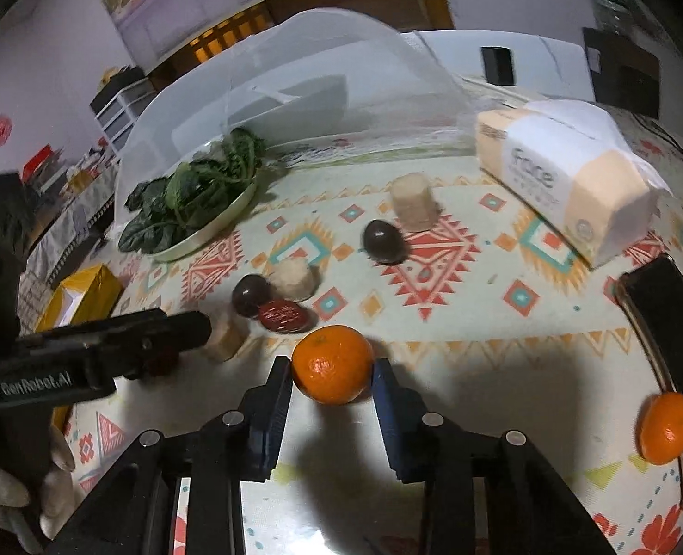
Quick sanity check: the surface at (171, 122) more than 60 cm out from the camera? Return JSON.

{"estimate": false}

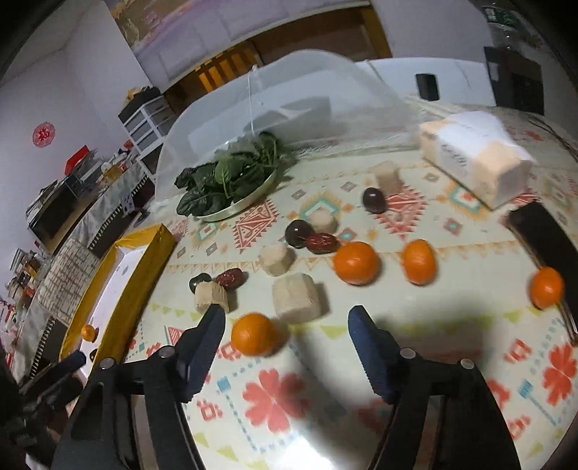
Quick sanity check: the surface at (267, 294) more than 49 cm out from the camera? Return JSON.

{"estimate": false}

